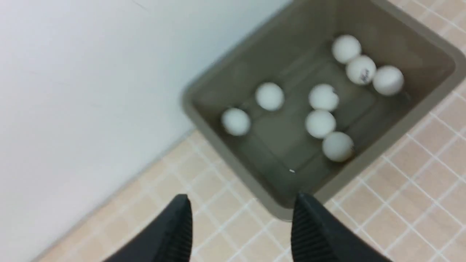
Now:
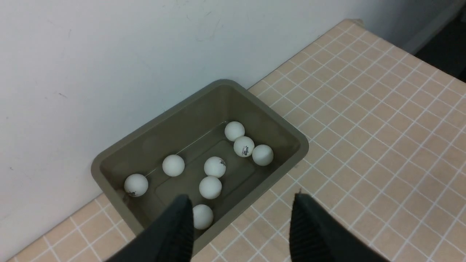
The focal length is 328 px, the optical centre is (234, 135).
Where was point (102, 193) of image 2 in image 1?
[195, 129]
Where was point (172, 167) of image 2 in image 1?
[268, 99]
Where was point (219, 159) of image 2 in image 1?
[329, 87]
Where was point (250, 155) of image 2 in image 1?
[370, 82]
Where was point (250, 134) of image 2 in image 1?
[369, 51]
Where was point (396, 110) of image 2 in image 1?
out of view
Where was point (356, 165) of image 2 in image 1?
out of view
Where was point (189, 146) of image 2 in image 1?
[287, 71]
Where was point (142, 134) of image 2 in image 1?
[236, 59]
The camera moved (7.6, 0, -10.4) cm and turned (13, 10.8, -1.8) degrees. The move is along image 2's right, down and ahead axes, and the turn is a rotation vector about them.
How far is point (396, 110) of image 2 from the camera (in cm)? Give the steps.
In image 1: out of view, so can't triangulate
Depth ≈ 71.5 cm
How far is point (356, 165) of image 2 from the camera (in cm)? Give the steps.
In image 1: out of view, so can't triangulate
Depth ≈ 63.5 cm
